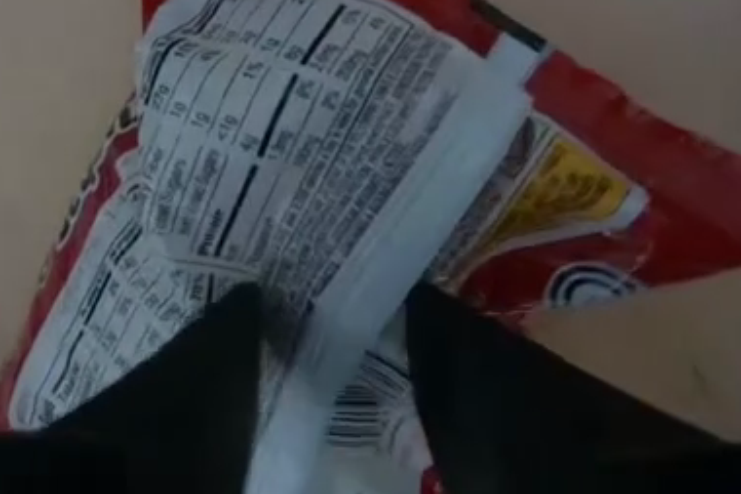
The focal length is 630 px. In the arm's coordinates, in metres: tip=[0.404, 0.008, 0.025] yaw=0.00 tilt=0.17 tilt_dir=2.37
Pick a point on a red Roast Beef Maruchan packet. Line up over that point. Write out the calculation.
Red Roast Beef Maruchan packet: pixel (615, 209)
Spot straight below the gripper: (345, 317)
Gap right in the picture: about 0.042 m
Gap up in the picture: about 0.020 m
Picture right, in the arm's axes = (cos(yaw), sin(yaw)) = (cos(0.00), sin(0.00)) = (1.000, 0.000)
Picture up, in the arm's axes = (-sin(yaw), cos(yaw)) = (0.000, 1.000)
Move = gap right * picture right + gap up * picture up = 0.042 * (1.000, 0.000) + 0.020 * (0.000, 1.000) = (0.042, 0.020) m
New position = tip + move = (0.404, 0.008) + (0.042, 0.020) = (0.446, 0.028) m
Distance to move = sqrt(0.042^2 + 0.020^2) = 0.047 m
Lined up before the move (within 0.02 m)? 0.047 >= 0.02, so no
